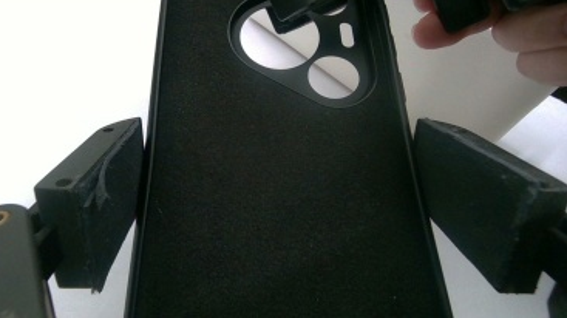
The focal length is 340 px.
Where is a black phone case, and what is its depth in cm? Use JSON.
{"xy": [285, 230], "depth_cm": 8.1}
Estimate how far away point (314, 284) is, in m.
0.076
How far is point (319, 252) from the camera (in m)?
0.079
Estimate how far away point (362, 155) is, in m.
0.089
